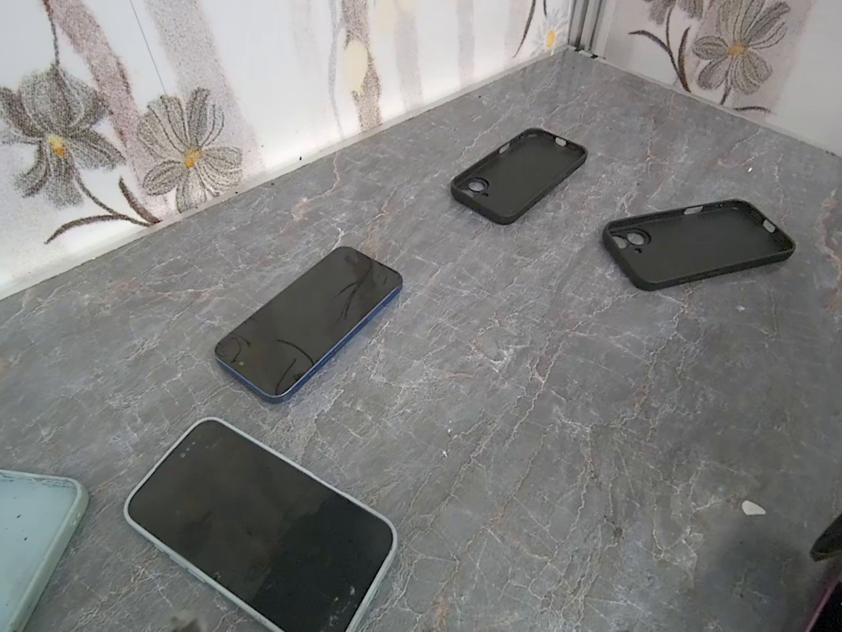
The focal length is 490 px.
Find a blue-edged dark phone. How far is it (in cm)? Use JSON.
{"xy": [284, 342], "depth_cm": 35.3}
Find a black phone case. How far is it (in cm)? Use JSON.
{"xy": [527, 166], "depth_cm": 49.4}
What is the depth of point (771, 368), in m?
0.344
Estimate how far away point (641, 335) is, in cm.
36.3
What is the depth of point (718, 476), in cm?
29.6
